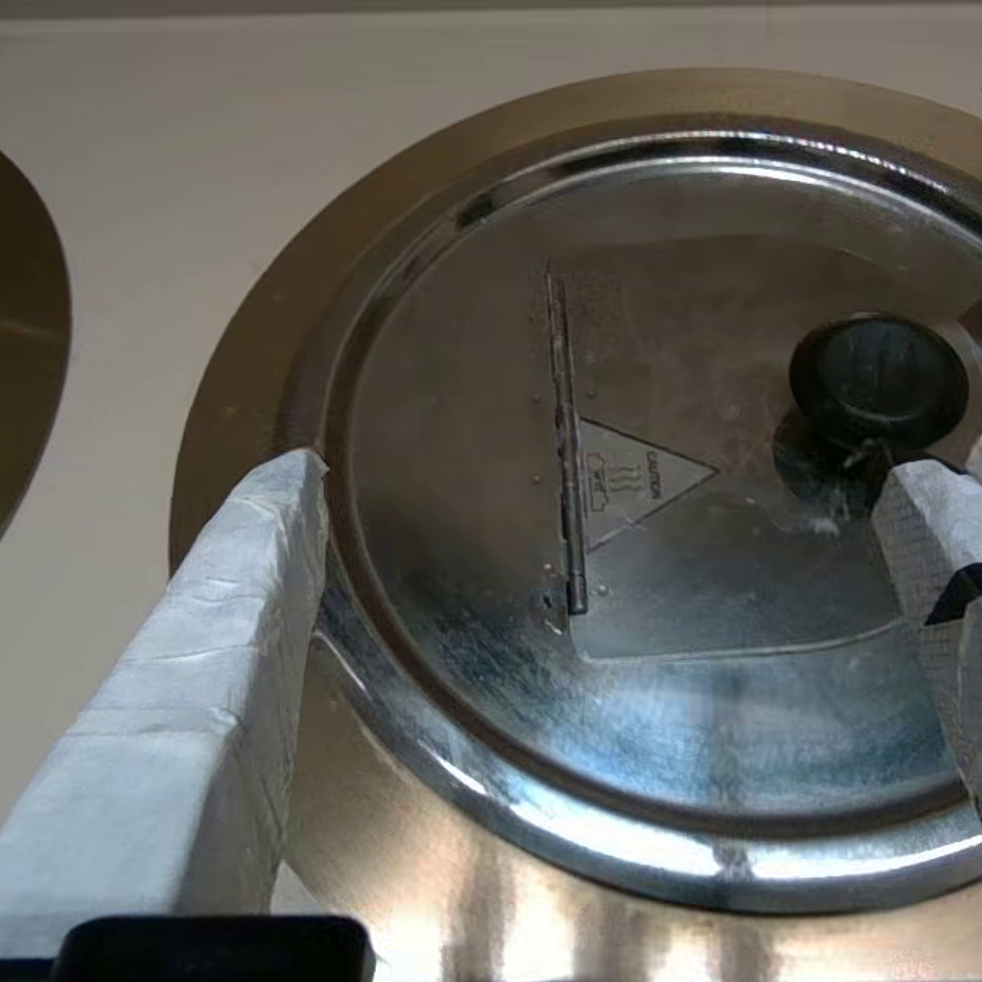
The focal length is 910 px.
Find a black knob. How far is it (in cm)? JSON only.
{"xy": [876, 372], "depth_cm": 22.3}
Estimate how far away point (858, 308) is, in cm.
26.4
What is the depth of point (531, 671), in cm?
21.6
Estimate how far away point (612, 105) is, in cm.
30.9
